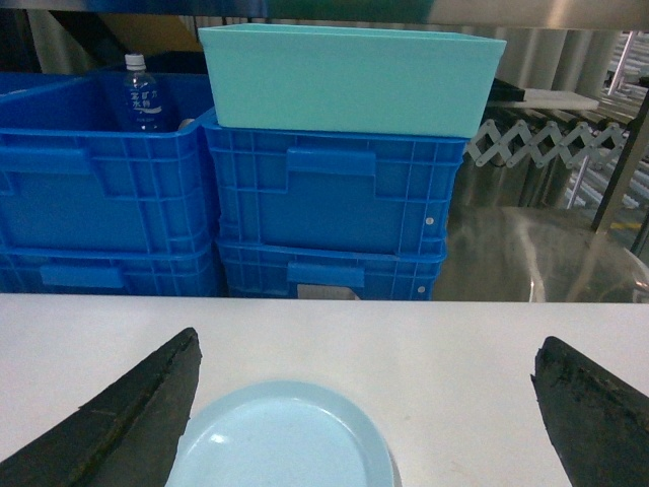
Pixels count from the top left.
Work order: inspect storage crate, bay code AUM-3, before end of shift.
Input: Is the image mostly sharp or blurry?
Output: Mostly sharp
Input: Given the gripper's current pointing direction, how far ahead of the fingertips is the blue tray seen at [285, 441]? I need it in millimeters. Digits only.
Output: 144
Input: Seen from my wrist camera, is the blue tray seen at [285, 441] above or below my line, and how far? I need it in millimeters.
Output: down 247
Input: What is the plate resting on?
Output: A white tabletop
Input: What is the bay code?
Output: The bay code is AUM-3.
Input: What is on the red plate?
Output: The plate is pale blue or white, not red, and it is empty.
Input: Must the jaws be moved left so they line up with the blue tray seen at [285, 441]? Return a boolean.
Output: true
